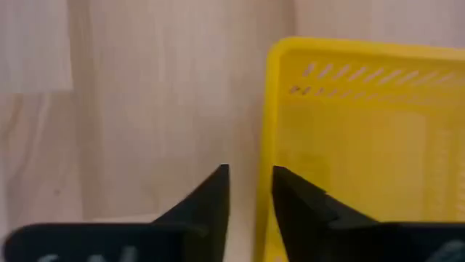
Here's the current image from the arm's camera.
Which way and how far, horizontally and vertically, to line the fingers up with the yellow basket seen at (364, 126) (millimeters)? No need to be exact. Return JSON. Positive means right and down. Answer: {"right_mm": 67, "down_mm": -11}
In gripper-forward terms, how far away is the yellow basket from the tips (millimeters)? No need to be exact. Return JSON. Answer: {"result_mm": 33}
